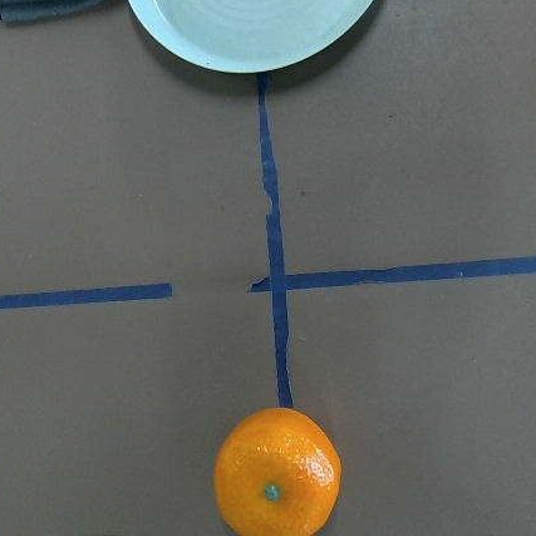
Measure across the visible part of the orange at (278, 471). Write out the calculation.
Physical span ≈ 7.2 cm
Edge pixels: (215, 471), (340, 471)
Span in the image = 340 - 215 = 125 px
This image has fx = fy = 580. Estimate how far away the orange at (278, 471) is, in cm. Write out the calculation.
Distance = focal length × physical span / span in the image = 580 × 7.2 / 125 = 33.4 cm
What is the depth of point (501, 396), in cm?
35.1
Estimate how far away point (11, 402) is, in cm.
41.4
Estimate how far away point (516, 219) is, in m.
0.356
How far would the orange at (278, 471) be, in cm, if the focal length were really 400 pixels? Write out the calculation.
Distance = focal length × physical span / span in the image = 400 × 7.2 / 125 = 23.0 cm
